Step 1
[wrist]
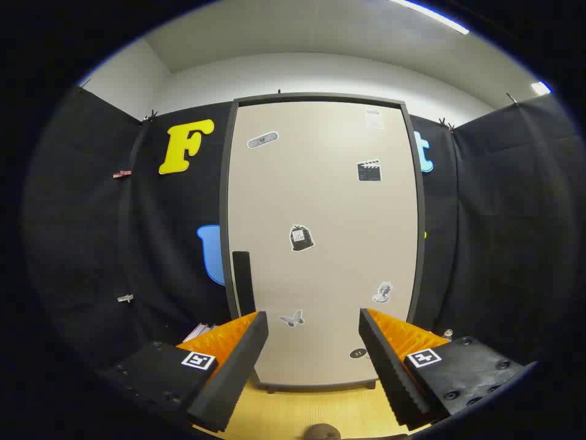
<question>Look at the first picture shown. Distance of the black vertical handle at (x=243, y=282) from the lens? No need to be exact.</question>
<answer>Approx. 336 mm</answer>
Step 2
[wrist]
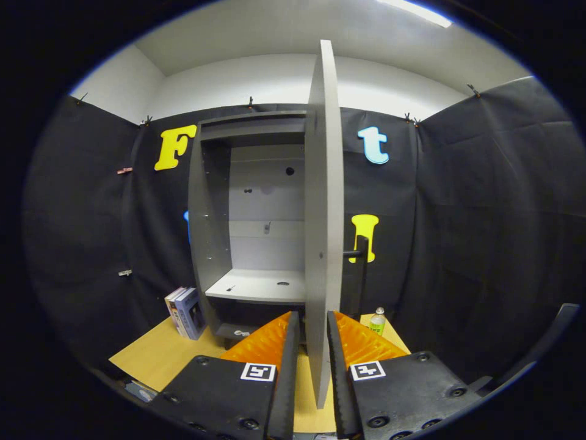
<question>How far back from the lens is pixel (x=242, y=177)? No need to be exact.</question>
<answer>Approx. 816 mm</answer>
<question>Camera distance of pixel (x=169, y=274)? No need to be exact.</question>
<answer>Approx. 923 mm</answer>
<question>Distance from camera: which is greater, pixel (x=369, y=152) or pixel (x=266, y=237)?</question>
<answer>Pixel (x=369, y=152)</answer>
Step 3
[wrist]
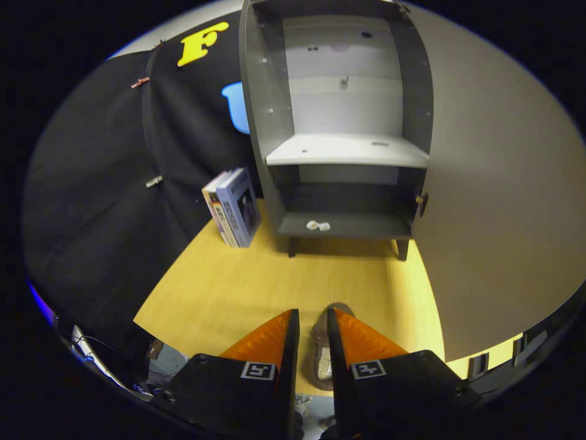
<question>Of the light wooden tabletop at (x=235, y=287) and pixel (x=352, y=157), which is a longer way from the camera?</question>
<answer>The light wooden tabletop at (x=235, y=287)</answer>
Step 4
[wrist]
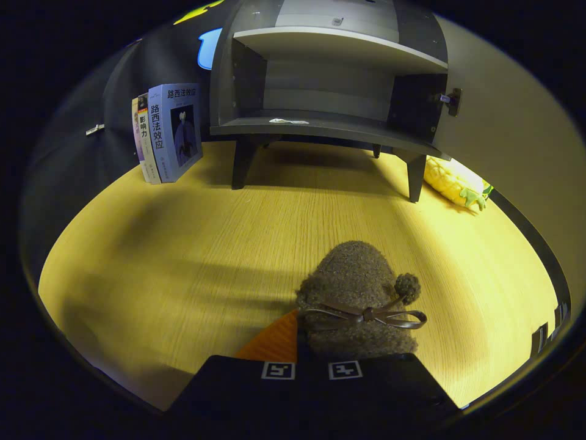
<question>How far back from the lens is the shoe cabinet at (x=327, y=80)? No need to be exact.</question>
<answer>Approx. 378 mm</answer>
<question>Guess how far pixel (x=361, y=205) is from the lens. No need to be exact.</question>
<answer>Approx. 292 mm</answer>
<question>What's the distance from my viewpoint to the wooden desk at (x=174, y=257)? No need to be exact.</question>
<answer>Approx. 200 mm</answer>
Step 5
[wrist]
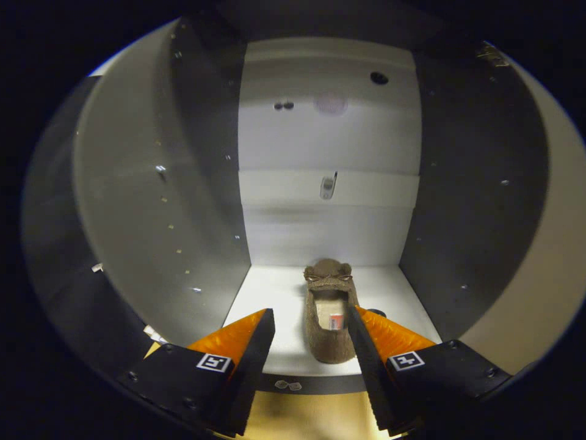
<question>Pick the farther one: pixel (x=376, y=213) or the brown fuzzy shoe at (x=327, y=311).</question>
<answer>Pixel (x=376, y=213)</answer>
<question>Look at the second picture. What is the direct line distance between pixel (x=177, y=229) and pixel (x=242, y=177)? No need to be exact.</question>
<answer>Approx. 483 mm</answer>
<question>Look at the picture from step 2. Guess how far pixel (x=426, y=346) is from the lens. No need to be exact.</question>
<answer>Approx. 708 mm</answer>
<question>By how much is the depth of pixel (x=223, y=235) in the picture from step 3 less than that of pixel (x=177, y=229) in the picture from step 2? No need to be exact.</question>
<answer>297 mm</answer>
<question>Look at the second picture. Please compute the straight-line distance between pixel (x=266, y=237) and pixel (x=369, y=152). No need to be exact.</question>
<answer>Approx. 735 mm</answer>
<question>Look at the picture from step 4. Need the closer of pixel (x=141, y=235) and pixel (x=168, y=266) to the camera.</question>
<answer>Pixel (x=168, y=266)</answer>
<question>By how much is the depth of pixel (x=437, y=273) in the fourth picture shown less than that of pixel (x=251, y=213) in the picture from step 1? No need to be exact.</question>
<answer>157 mm</answer>
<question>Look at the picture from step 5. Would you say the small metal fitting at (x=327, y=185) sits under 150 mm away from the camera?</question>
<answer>Nope</answer>
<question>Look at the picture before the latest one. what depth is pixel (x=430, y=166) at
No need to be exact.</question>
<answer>Approx. 354 mm</answer>
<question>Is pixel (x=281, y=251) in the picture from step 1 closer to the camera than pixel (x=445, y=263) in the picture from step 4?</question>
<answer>Nope</answer>
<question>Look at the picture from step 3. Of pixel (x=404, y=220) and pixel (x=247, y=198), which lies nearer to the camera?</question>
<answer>Pixel (x=404, y=220)</answer>
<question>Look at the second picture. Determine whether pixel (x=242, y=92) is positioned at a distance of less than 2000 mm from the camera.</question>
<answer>Yep</answer>
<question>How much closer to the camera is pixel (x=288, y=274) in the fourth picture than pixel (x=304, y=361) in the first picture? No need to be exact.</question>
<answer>138 mm</answer>
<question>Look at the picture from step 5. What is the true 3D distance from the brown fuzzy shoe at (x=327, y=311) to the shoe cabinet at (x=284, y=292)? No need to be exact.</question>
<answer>Approx. 91 mm</answer>
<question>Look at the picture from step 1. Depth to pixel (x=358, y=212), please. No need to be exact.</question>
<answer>Approx. 321 mm</answer>
